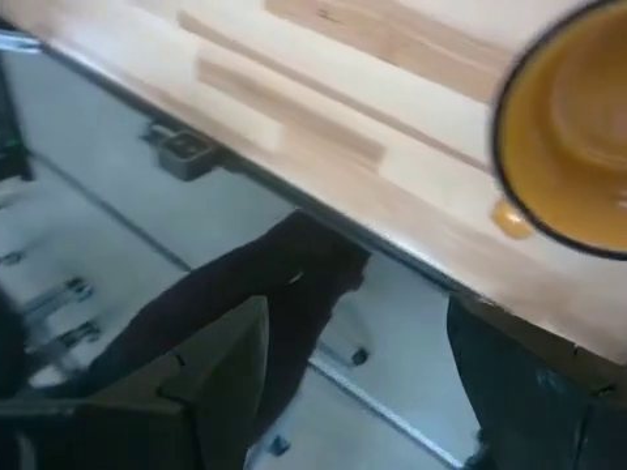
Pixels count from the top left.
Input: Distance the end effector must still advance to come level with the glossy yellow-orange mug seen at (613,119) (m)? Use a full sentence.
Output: Counting only the direction the gripper points, the glossy yellow-orange mug seen at (613,119) is ahead of the jaw tips by 0.161 m.
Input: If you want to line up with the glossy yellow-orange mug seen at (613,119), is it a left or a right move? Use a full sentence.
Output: To grasp the glossy yellow-orange mug seen at (613,119), the jaws have to slide right.
